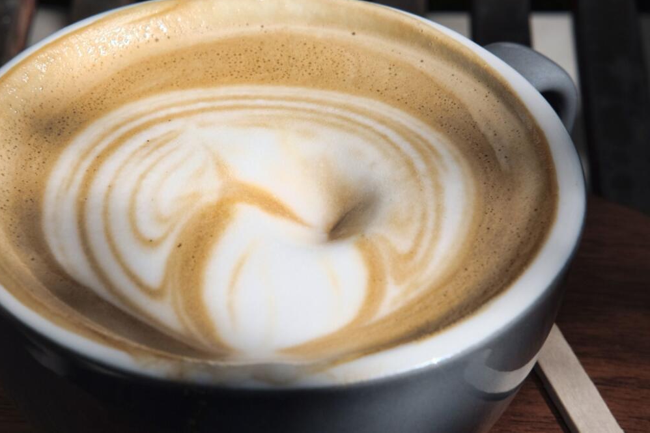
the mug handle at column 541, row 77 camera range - 10 inches
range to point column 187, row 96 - 10 inches
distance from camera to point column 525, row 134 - 9 inches
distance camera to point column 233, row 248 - 9 inches
